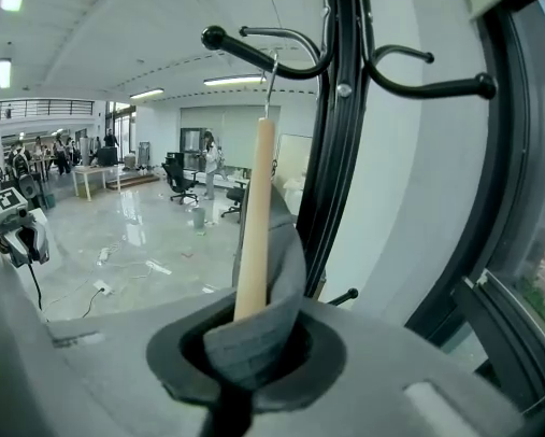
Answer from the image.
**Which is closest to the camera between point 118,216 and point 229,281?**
point 229,281

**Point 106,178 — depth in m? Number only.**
3.11

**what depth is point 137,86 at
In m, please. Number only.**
2.46

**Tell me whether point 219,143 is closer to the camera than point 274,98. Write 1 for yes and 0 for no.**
0

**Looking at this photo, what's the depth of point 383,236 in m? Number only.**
0.37

